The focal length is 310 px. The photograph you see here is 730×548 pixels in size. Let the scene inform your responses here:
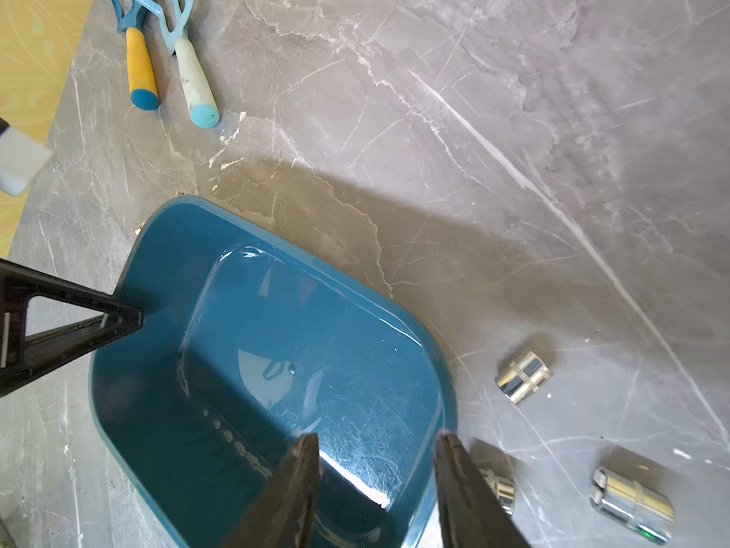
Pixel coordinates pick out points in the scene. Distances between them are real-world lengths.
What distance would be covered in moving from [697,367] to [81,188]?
593mm

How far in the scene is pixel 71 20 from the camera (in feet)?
1.438

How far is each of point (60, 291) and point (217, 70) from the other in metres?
0.256

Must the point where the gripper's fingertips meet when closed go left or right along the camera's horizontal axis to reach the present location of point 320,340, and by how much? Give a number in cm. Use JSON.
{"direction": "left", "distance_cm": 3.4}

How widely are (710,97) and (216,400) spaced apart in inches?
14.44

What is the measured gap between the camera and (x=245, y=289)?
256mm

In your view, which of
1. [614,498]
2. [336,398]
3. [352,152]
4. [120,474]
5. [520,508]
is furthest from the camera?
[120,474]

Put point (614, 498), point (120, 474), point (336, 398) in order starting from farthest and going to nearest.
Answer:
point (120, 474) > point (336, 398) > point (614, 498)

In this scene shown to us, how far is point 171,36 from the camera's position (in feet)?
1.129

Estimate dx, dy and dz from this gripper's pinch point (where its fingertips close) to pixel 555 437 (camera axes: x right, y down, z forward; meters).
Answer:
(0.101, 0.032, 0.071)

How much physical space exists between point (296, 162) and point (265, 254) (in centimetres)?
7.8

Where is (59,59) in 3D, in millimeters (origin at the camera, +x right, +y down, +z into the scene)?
(-433, -283, 442)

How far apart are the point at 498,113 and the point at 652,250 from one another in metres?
0.115

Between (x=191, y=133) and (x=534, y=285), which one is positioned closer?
(x=534, y=285)

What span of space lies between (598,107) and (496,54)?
0.074 metres

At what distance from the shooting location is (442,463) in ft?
0.269

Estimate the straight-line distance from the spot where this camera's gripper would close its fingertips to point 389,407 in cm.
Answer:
10.8

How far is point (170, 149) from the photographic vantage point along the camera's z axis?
33.4 centimetres

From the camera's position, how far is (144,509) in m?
0.276

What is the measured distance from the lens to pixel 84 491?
0.310 meters

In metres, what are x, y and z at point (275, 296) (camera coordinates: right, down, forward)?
(-0.070, 0.016, 0.243)

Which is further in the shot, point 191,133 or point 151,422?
point 191,133

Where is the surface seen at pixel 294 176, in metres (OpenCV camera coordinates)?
(-0.059, -0.077, 0.262)

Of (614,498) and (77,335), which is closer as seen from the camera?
(614,498)

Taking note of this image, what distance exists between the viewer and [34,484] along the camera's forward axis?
344mm

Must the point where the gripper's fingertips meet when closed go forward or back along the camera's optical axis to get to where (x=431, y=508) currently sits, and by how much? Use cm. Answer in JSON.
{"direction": "forward", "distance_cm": 4.5}

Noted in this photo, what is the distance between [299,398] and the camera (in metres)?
0.225
